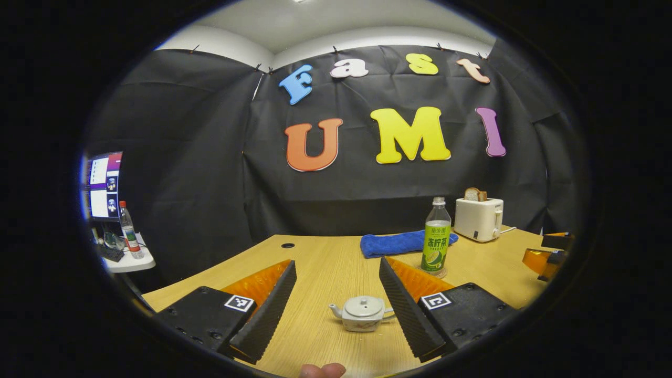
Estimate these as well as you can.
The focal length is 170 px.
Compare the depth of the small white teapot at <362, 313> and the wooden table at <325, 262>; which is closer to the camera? The small white teapot.
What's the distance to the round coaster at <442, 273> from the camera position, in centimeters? 30.0 cm.
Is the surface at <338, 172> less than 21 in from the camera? No.
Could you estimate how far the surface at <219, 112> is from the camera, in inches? 27.6 in.
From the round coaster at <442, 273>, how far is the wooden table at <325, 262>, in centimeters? 33.6 cm.
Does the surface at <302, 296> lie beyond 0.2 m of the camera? Yes.
